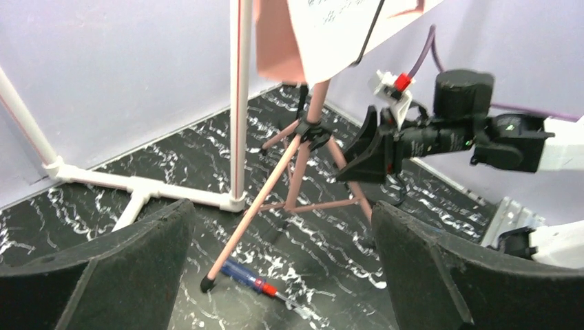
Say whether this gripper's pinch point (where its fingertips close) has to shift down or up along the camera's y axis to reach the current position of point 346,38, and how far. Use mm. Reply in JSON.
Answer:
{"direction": "up", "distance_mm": 106}

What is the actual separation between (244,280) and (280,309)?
7.8cm

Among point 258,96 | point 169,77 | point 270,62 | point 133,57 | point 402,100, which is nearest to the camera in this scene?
point 270,62

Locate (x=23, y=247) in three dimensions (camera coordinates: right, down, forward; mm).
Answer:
(-460, 140, 514)

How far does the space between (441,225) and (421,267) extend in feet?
2.23

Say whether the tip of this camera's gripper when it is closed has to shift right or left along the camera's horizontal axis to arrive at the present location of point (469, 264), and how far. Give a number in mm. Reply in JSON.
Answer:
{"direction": "right", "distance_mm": 46}

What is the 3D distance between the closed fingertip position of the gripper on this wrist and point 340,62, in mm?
110

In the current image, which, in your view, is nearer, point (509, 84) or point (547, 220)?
point (509, 84)

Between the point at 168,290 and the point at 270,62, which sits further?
the point at 270,62

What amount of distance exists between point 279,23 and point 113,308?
0.16 meters

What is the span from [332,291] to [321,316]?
5.0 cm

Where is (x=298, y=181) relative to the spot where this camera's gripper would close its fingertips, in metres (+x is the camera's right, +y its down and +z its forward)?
(0.024, 0.008, 0.392)

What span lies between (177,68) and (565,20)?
0.79 metres

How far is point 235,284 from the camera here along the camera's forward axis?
525 millimetres

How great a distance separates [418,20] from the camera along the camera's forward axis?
27.96 inches

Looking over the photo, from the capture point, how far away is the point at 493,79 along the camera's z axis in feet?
1.14

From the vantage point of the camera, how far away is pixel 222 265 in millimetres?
496

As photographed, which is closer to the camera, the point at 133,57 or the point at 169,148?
the point at 133,57

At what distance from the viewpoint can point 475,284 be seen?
68 millimetres

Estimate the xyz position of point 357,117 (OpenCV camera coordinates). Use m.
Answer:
(0.228, -0.164, 0.963)

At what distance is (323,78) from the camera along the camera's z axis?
0.19 meters

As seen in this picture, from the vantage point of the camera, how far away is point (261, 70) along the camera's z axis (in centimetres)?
18.5

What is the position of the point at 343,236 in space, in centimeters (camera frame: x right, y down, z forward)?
(12.1, 14.4, 62.8)

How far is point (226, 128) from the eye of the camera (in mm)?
808

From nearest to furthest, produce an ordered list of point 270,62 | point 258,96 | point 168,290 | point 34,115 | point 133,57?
point 168,290 → point 270,62 → point 34,115 → point 133,57 → point 258,96

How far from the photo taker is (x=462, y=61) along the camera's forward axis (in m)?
0.69

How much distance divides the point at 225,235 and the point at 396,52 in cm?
63.2
